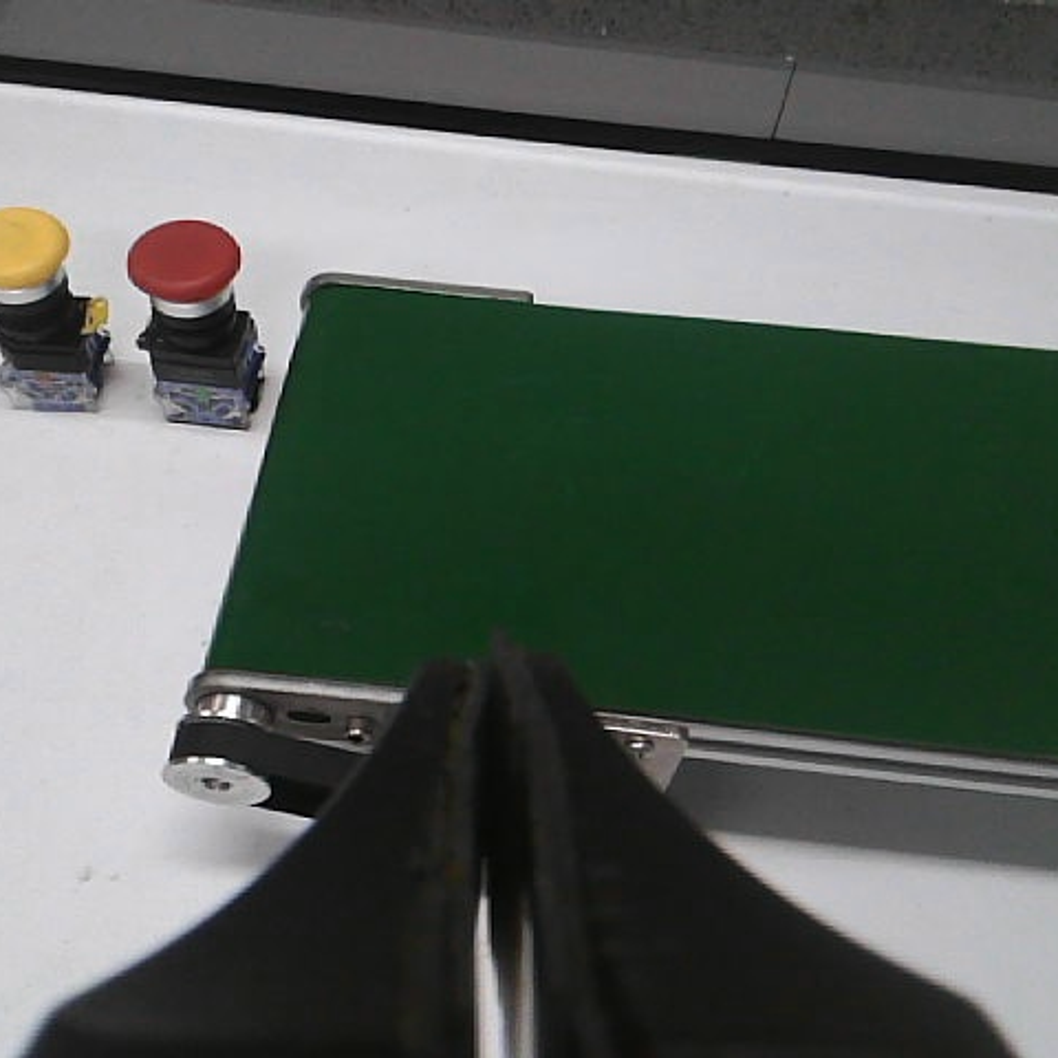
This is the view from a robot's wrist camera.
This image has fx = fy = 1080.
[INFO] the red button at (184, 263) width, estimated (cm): 3.7
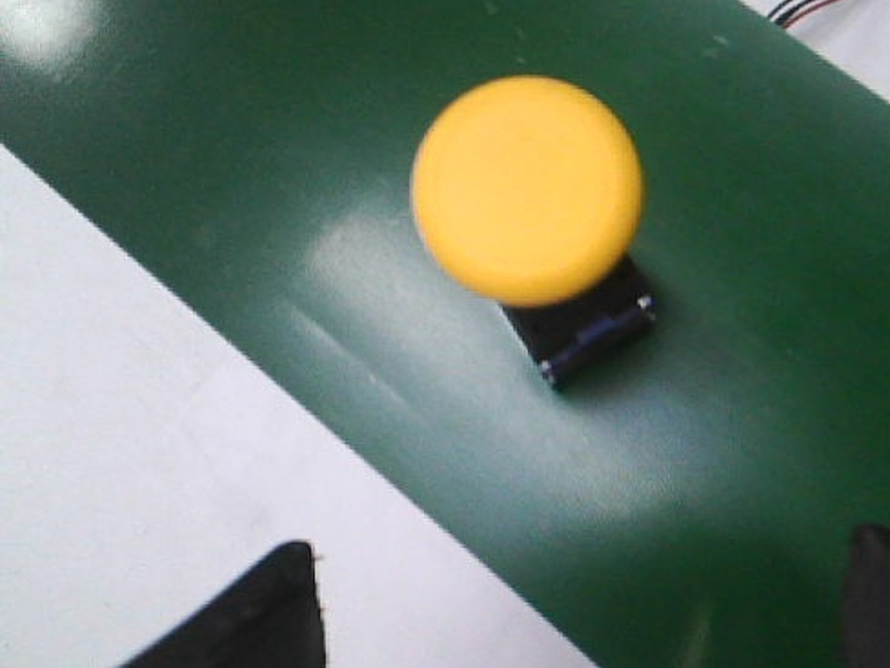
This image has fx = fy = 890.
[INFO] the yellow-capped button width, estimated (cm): 3.1
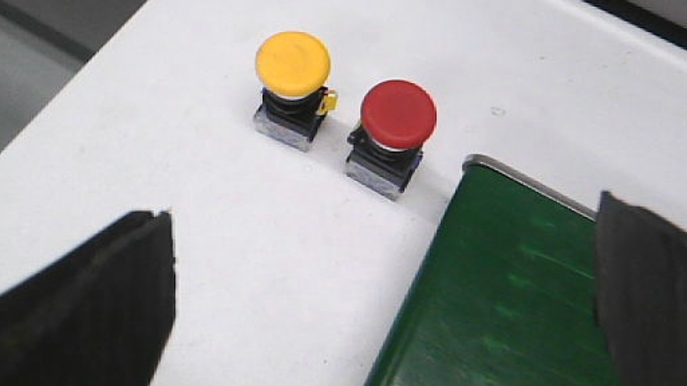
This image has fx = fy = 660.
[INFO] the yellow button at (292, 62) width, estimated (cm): 3.7
